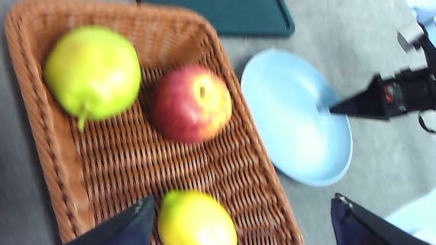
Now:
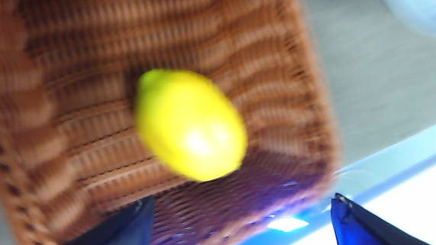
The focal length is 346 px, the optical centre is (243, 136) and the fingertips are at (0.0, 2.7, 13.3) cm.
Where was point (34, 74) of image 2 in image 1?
[87, 200]
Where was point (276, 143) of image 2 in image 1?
out of view
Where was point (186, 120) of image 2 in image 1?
[199, 222]
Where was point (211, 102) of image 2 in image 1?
[215, 210]
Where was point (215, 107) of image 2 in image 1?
[217, 213]
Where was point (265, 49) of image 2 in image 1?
[245, 174]
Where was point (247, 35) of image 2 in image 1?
[232, 165]
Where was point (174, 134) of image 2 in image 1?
[190, 232]
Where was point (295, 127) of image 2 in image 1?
[269, 229]
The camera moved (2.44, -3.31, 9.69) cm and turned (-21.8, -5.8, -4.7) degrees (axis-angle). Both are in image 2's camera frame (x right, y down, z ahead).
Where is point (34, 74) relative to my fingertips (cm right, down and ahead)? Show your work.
Match in image 1: (87, 200)
Lens distortion: small
With the camera's turn undone = (87, 200) rotated by (21.8, 5.8, 4.7) degrees = (127, 56)
Parallax in x = 127 − 34 = 93 px
Pixels from centre = 127 − 243 = -116 px
Depth = (focal length × move right − pixels from centre × move ahead) ÷ parallax = (346 × 2.44 − (-116) × 9.69) ÷ 93 = (844.24 − (-1124.04)) ÷ 93 = 1968.28 ÷ 93 = 21.2 cm
Right of the camera = (x − centre x) × depth ÷ focal length = (34 − 243) × 21.2 ÷ 346 = -12.8 cm
Down from the camera = (y − centre y) × depth ÷ focal length = (74 − 136) × 21.2 ÷ 346 = -3.8 cm
Offset = (right, down, depth) − fingertips = (-12.8, -3.8, 21.2) − (0.0, 2.7, 13.3) = (-12.8, -6.5, 7.9) cm
Would closing now pinch that exact spot? no
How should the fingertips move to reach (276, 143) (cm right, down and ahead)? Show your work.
Match in image 1: out of view, so can't triangulate
Depth ≈ 27.4 cm
Right of the camera = (x − centre x) × depth ÷ focal length = (276 − 243) × 27.4 ÷ 346 = 2.6 cm
Down from the camera = (y − centre y) × depth ÷ focal length = (143 − 136) × 27.4 ÷ 346 = 0.6 cm
Offset = (right, down, depth) − fingertips = (2.6, 0.6, 27.4) − (0.0, 2.7, 13.3) = (2.6, -2.1, 14.1) cm
Would closing now pinch that exact spot? no
